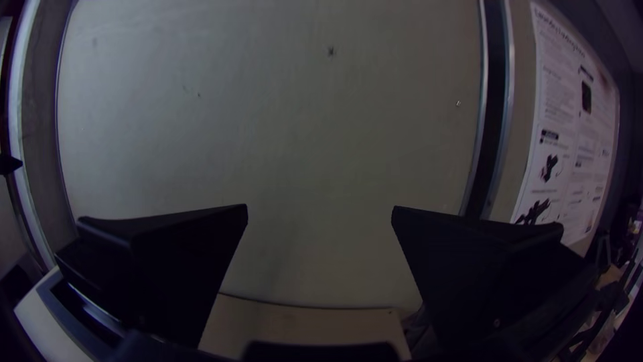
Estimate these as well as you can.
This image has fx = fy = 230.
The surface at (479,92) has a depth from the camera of 17 in.
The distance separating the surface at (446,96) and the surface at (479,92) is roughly 4 in.
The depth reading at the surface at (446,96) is 18 in.
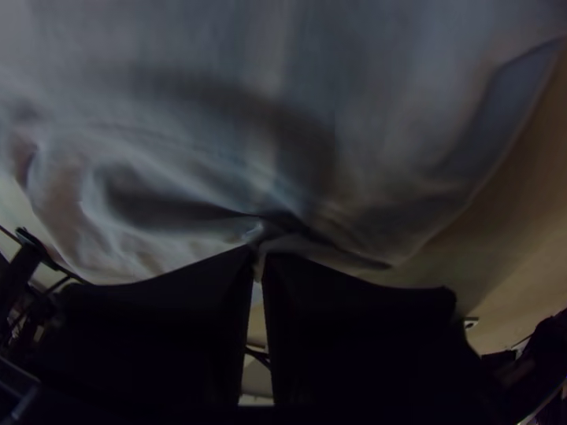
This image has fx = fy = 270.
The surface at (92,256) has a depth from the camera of 5 in.
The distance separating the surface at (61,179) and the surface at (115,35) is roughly 3 in.
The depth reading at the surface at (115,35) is 2 in.
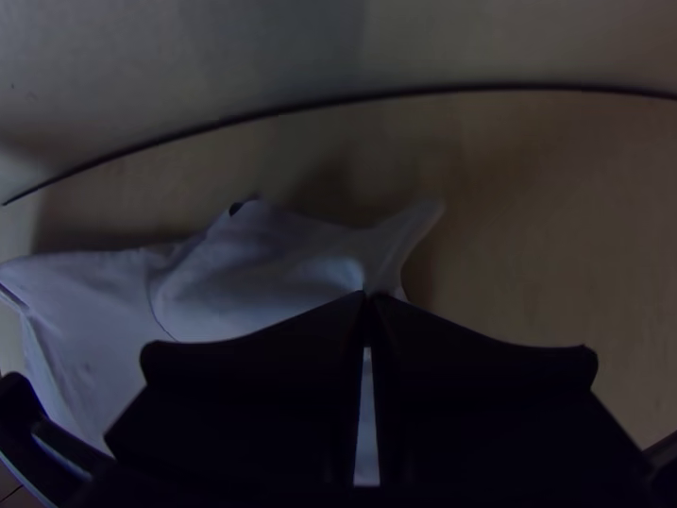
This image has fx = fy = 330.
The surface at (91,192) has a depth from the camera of 11 in.
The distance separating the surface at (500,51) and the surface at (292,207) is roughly 7 in.
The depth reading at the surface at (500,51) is 6 in.
